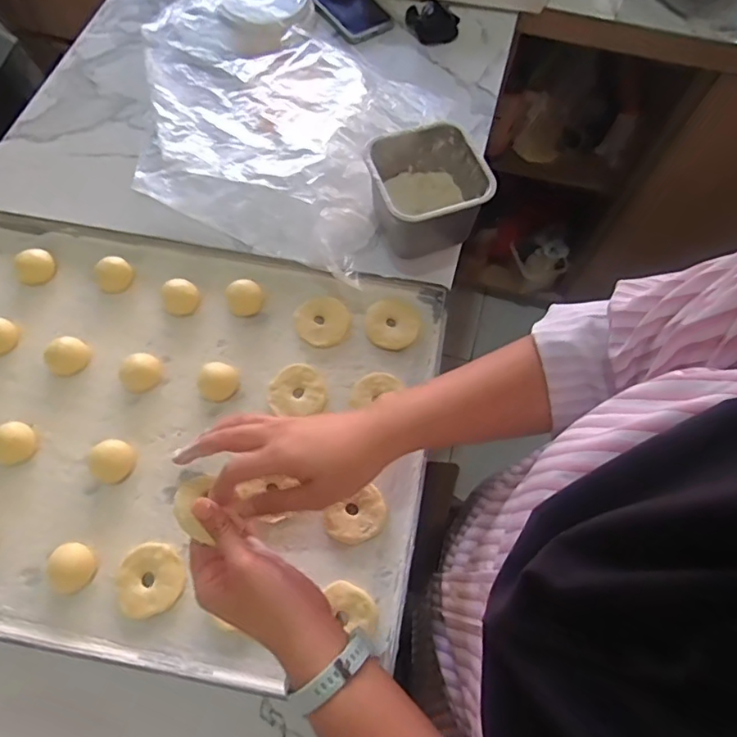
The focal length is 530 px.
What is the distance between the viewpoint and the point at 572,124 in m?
1.034

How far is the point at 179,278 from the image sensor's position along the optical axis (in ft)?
1.866

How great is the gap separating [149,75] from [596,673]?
807mm

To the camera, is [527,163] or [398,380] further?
[527,163]

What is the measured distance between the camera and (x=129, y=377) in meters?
0.530

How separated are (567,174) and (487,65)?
45.9 cm

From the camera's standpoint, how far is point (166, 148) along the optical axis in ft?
2.104

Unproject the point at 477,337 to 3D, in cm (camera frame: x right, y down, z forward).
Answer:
(29.9, -8.5, 144.5)

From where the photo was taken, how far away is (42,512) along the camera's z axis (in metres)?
0.491

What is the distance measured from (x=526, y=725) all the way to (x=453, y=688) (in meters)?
0.227

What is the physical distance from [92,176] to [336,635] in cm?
60.8

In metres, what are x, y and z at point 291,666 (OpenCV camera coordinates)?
(-0.050, 0.196, 0.346)

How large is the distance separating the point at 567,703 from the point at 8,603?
18.53 inches

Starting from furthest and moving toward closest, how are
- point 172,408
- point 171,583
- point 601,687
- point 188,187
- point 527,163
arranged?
1. point 527,163
2. point 188,187
3. point 172,408
4. point 171,583
5. point 601,687

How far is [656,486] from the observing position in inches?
8.77

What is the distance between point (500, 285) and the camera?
1395mm

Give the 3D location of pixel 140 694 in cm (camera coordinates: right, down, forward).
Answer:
(-18.6, 26.5, 42.7)

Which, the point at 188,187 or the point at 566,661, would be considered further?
the point at 188,187

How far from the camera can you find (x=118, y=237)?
60.1 centimetres

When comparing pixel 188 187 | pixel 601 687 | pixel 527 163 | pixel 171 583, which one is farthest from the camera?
pixel 527 163

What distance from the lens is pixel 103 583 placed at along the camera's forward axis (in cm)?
46.5

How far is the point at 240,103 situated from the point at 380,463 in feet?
1.712
